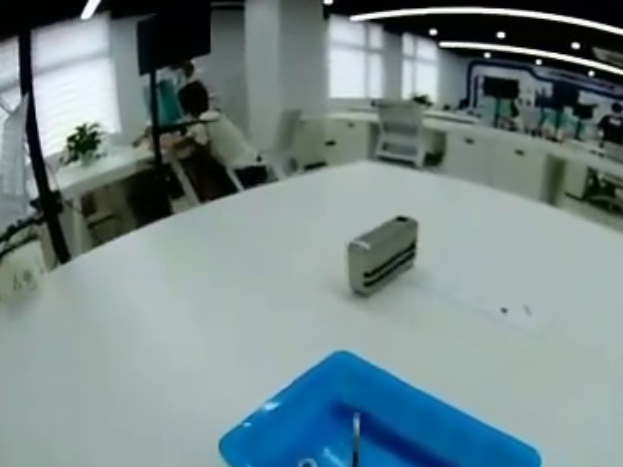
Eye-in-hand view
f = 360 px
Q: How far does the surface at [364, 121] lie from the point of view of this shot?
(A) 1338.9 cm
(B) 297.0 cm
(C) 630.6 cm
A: (B)
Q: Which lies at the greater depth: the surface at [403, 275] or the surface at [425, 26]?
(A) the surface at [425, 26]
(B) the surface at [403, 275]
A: (A)
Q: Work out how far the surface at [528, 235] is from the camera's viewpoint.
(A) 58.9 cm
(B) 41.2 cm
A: (A)
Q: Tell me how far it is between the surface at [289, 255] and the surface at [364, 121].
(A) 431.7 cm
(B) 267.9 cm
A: (B)
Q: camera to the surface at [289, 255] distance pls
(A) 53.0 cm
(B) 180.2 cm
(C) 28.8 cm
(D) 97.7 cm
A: (A)
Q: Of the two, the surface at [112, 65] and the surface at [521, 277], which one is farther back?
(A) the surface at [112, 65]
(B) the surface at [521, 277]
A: (A)
